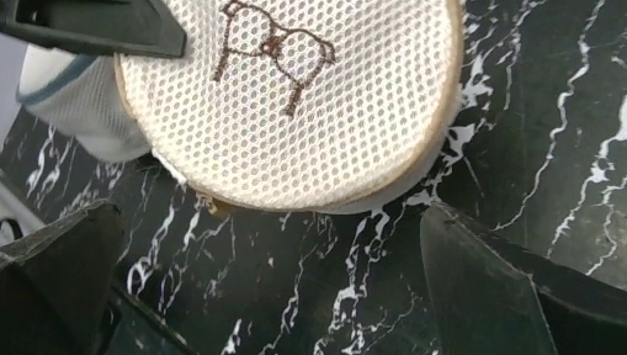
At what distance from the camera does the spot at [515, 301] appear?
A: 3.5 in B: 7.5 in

A

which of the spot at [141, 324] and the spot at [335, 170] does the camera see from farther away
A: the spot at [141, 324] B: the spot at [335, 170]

A

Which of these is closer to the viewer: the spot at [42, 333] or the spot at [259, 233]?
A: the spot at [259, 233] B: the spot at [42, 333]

B

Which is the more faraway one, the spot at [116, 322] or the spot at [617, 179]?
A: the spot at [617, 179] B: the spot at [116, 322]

B

